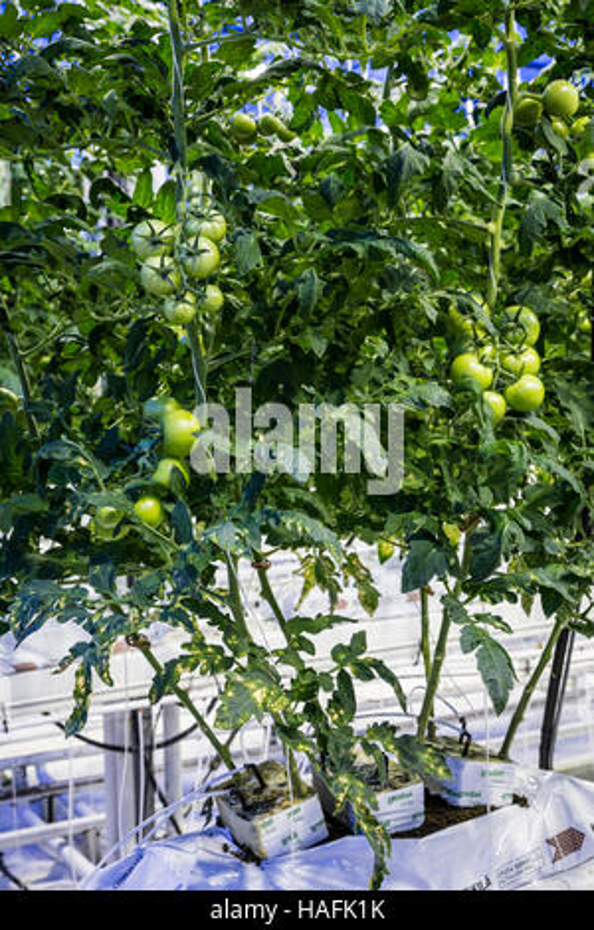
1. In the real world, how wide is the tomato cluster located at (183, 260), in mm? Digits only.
93
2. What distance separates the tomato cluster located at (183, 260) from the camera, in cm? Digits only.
144.8
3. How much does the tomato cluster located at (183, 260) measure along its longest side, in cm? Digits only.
15.4
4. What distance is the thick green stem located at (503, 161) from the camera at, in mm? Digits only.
1665
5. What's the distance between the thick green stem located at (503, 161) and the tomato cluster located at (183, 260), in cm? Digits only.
46.8
